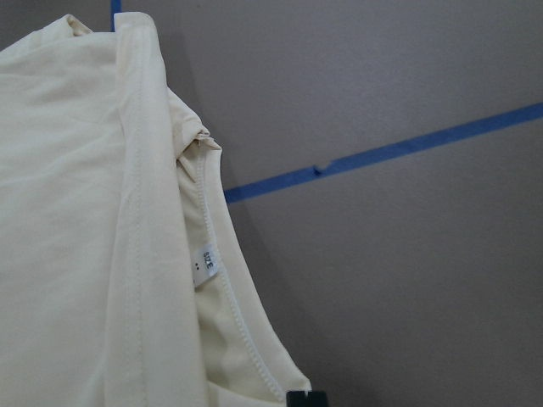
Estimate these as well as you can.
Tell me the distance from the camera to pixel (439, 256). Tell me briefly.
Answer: Depth: 20.8 centimetres.
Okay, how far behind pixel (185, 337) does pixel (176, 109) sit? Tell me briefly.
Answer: Looks like 8.8 centimetres.
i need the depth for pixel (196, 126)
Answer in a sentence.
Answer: I'd say 25.2 centimetres.
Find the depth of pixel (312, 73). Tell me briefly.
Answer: 27.7 centimetres.
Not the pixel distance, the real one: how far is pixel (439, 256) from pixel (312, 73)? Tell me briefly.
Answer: Looks like 15.1 centimetres.
